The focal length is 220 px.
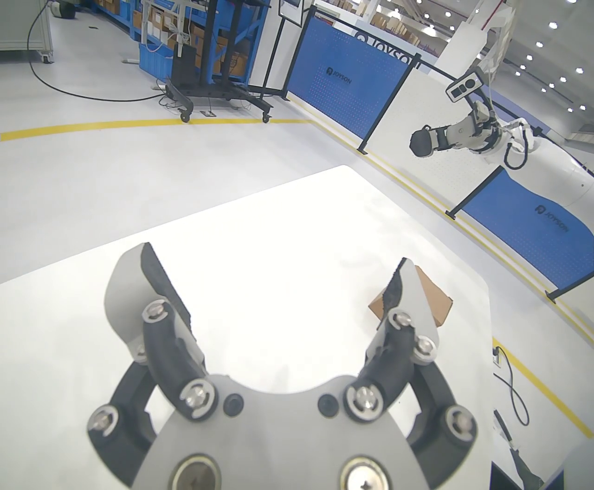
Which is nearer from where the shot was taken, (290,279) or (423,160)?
(290,279)

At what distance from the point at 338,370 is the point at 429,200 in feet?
10.504

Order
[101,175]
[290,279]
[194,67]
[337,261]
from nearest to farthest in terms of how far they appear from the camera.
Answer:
[290,279] < [337,261] < [101,175] < [194,67]

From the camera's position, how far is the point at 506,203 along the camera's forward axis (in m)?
2.341

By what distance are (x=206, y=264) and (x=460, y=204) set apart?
3.284 meters

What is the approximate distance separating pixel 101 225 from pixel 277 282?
40.27 inches

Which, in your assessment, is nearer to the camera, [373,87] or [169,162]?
[169,162]

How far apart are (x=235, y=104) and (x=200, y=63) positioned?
0.543 metres

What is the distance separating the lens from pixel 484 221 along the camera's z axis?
8.404 ft

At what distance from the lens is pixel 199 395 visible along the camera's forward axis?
5.9 centimetres

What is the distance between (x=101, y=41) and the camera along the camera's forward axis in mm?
2481

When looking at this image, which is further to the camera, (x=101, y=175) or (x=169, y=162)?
(x=169, y=162)

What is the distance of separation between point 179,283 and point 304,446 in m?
0.266

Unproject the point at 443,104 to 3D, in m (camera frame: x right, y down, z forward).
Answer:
(1.745, -1.579, 2.299)

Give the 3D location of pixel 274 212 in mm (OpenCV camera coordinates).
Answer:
(-19, -74, 450)

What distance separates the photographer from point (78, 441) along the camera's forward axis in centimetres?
15.8

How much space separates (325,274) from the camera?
397 millimetres

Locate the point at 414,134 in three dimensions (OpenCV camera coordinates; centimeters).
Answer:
(28.4, -25.0, 47.0)

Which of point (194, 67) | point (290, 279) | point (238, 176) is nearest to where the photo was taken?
point (290, 279)

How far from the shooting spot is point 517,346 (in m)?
1.508

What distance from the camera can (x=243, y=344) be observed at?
10.43 inches

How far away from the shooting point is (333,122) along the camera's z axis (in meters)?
3.172

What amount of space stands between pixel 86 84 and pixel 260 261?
2521mm
